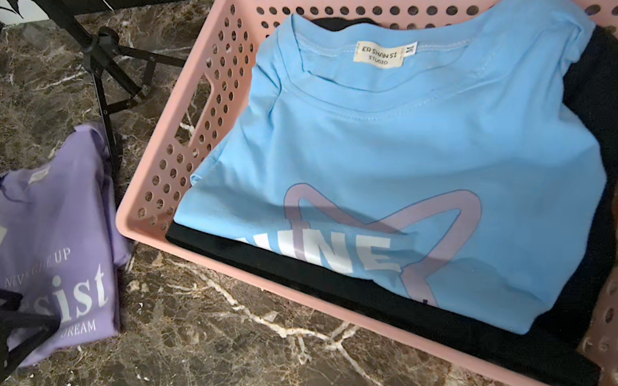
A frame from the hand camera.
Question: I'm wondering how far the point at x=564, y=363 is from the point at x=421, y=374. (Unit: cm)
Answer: The straight-line distance between the point at x=421, y=374 and the point at x=564, y=363 is 9.4 centimetres.

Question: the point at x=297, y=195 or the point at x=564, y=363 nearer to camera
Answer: Depth-wise, of the point at x=297, y=195 and the point at x=564, y=363, the nearer is the point at x=564, y=363.

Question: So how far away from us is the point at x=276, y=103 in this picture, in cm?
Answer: The distance between the camera and the point at x=276, y=103 comes out to 31.0 centimetres.

